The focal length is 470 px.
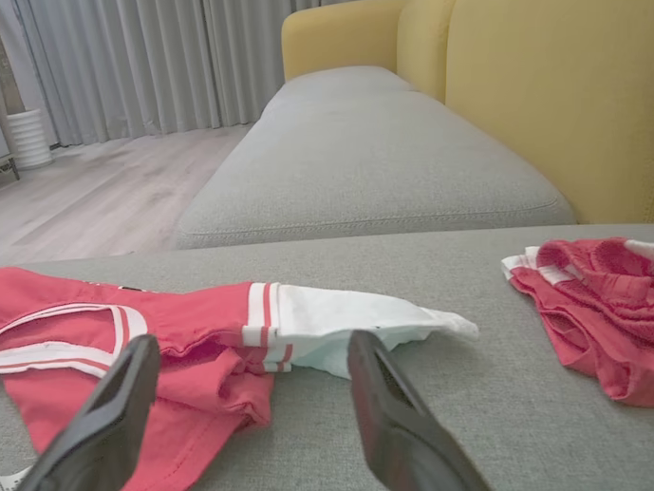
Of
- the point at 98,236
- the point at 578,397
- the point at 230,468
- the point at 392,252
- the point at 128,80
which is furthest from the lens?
the point at 128,80

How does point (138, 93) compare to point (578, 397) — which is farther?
point (138, 93)

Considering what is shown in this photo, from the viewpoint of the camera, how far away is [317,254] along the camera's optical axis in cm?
43.6

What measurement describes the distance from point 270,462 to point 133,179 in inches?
97.96

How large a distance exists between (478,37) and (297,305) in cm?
112.6

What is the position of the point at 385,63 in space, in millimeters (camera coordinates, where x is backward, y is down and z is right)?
(-2728, -964, 298)

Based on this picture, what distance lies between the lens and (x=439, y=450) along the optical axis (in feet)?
0.245

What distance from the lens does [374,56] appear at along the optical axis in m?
2.723

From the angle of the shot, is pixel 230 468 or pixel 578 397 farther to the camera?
pixel 578 397

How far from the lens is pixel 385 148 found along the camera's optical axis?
0.828 m

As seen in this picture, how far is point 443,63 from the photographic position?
5.320 feet

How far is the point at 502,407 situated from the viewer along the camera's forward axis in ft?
0.786

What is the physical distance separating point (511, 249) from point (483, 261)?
3.9cm

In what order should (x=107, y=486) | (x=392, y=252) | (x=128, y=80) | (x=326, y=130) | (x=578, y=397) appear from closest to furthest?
1. (x=107, y=486)
2. (x=578, y=397)
3. (x=392, y=252)
4. (x=326, y=130)
5. (x=128, y=80)

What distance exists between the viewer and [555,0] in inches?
30.95

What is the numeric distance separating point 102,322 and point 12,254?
1.652m

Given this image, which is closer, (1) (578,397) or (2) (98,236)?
(1) (578,397)

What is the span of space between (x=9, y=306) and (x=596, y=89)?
27.59 inches

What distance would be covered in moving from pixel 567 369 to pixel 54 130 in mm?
4439

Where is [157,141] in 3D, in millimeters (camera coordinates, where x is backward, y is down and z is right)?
(-3528, -801, -1291)

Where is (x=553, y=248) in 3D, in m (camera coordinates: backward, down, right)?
(-0.344, 0.004, 0.150)

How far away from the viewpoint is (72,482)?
0.198 ft

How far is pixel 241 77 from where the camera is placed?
3.663 m
